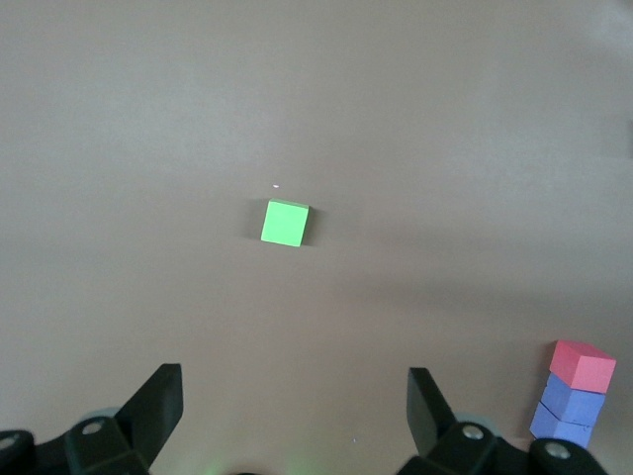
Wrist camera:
Would a person carrying the red block at (586,368) over to the green cube at (284,223) have to move it toward the right or the left side of the photo?
left
Judging by the image, which way, down or up, should the purple block at (575,406) go to reach the green cube at (284,223)?
up
Tell me whether the green cube at (284,223) is left or right of the purple block at (575,406) in the image.
left
Image-space vertical direction needed to move the green cube at (284,223) onto the red block at (586,368): up or down?
down
